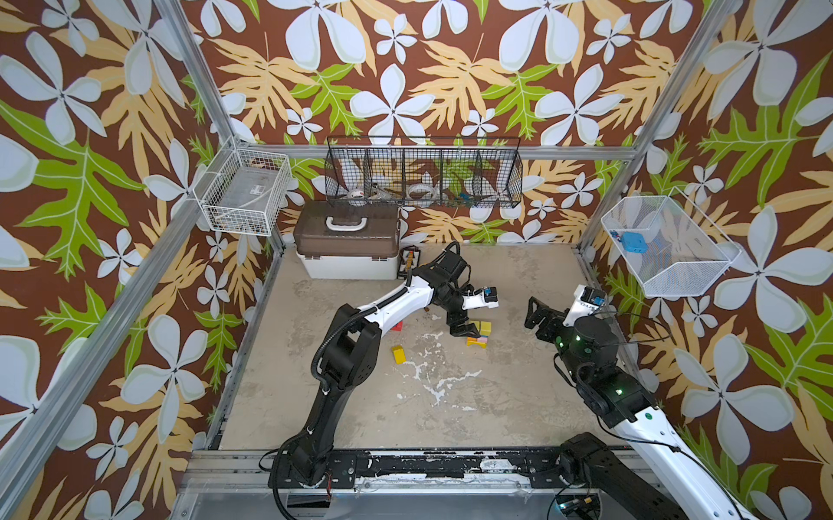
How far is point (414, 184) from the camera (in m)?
1.01
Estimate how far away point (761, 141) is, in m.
0.61
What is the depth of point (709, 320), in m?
0.72
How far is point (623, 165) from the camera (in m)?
0.99
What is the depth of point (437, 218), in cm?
117.4
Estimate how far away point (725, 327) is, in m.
0.68
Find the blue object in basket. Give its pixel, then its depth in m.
(634, 242), 0.872 m
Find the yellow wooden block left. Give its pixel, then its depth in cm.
(399, 352), 93.2 cm
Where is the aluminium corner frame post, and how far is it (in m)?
(638, 148), 0.935 m
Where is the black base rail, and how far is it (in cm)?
(540, 467), 75.5 cm
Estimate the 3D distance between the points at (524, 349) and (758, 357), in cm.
48.4
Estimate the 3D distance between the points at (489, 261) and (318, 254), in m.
0.61
